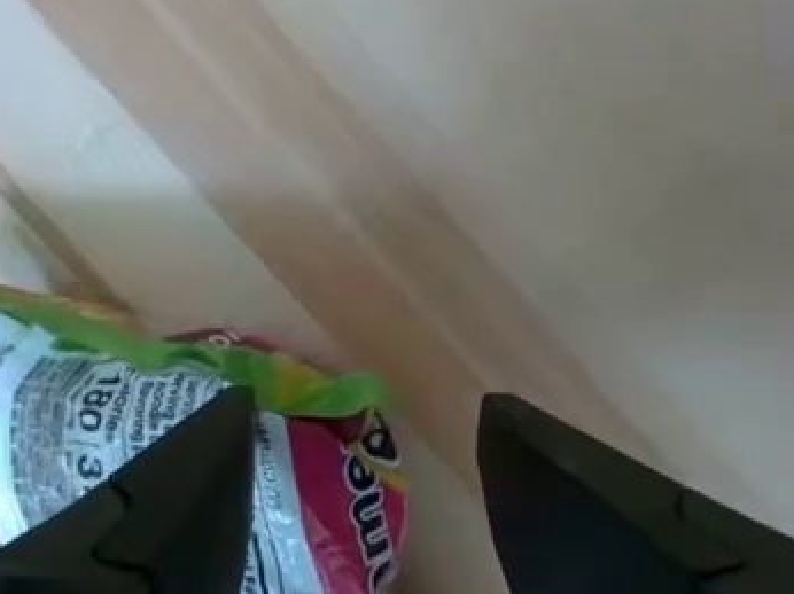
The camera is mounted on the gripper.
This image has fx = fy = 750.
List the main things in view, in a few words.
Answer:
food packet, two black gripper fingers, pale brown-striped surface
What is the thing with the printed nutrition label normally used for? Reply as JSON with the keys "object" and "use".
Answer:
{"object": "food packet", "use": "holding food and keeping it fresh until it is eaten"}
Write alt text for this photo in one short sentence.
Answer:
A shiny food packet lies near two dark gripper fingers on a pale surface with brown stripes.
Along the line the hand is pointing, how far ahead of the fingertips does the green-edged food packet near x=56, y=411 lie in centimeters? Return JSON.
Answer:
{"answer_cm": 1.8}
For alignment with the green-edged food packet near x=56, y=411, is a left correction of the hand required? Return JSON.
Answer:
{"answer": true}
